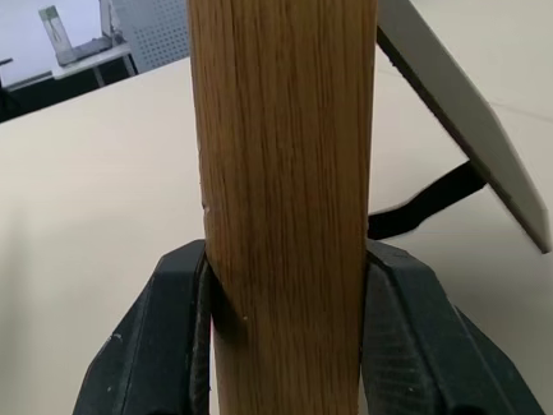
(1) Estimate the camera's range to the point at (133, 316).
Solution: approximately 7.0 cm
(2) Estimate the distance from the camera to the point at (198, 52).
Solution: approximately 7.8 cm
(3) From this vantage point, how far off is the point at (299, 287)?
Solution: approximately 8.2 cm
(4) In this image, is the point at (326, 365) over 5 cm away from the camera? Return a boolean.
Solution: true
